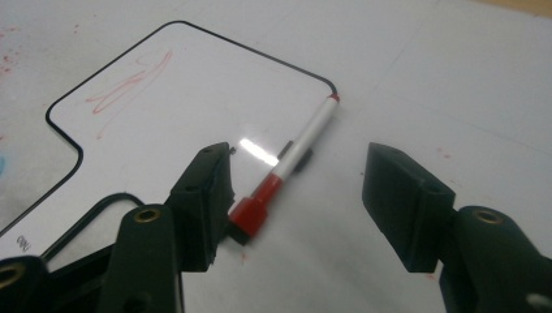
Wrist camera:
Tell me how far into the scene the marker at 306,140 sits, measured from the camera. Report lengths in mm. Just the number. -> 192
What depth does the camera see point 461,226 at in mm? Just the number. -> 67
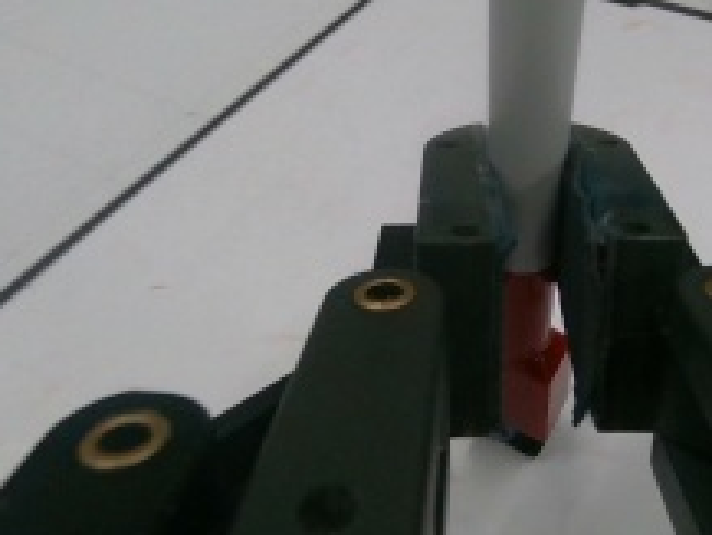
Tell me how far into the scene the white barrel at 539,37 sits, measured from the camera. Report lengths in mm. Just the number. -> 81
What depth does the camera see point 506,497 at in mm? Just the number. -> 124
